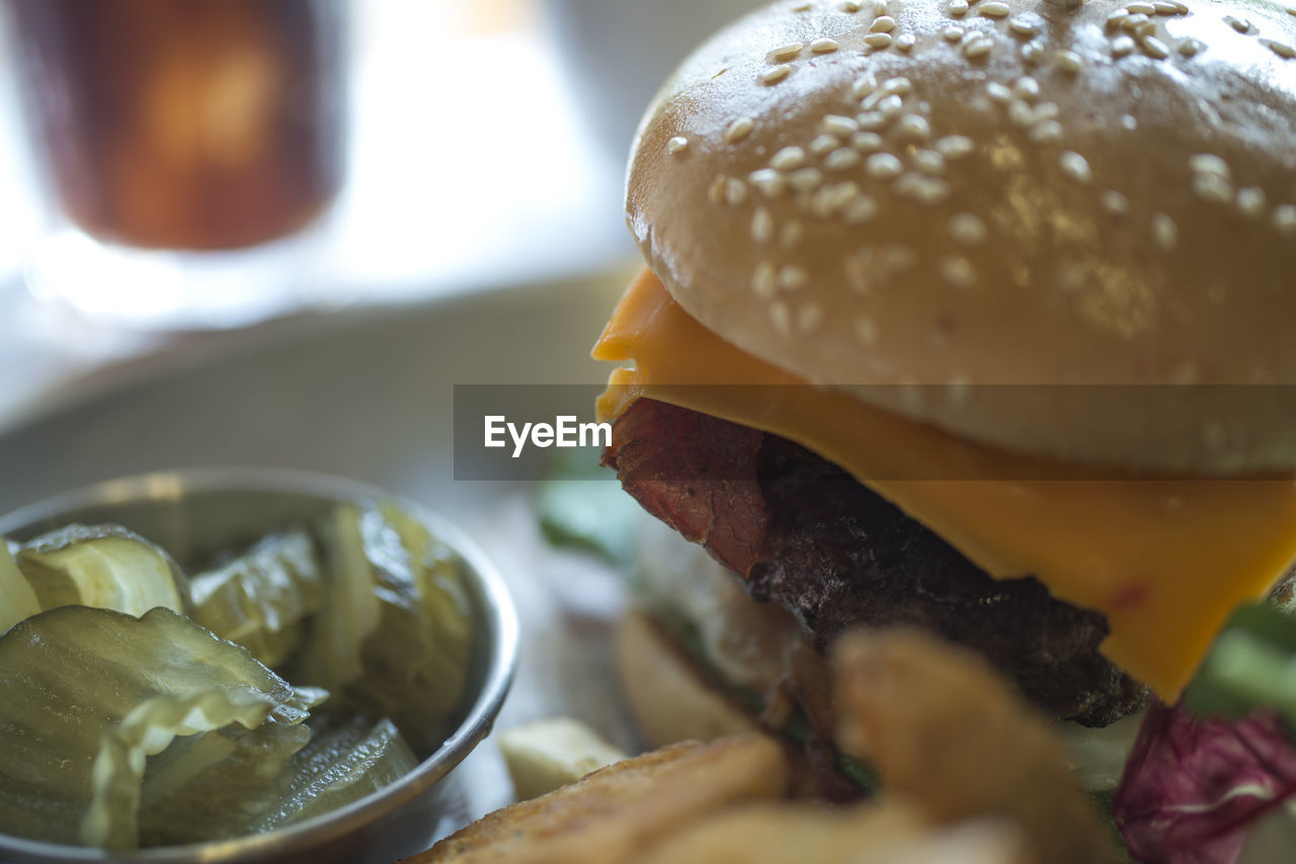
In this image, the depth of the grilled beef patty is roughly 0.218 metres.
